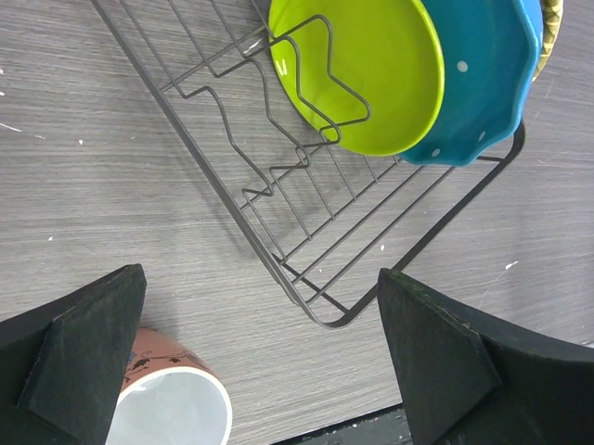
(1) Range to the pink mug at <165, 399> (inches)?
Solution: 11.2
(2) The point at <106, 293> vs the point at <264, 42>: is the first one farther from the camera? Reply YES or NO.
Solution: NO
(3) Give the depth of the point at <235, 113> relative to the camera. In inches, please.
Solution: 13.2
